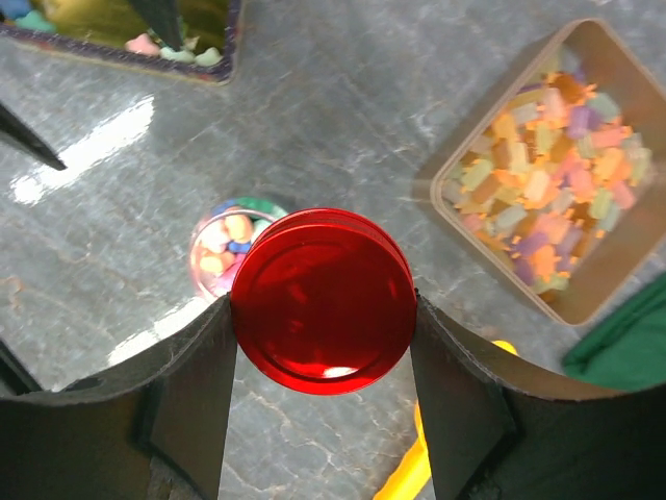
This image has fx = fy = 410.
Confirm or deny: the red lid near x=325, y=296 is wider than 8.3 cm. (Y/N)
N
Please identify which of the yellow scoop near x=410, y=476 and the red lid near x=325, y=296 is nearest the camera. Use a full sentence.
Looking at the yellow scoop near x=410, y=476 and the red lid near x=325, y=296, what sits nearer the lens is the red lid.
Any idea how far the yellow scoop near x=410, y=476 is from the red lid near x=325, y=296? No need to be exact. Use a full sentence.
The actual distance between the yellow scoop near x=410, y=476 and the red lid near x=325, y=296 is close to 32 cm.
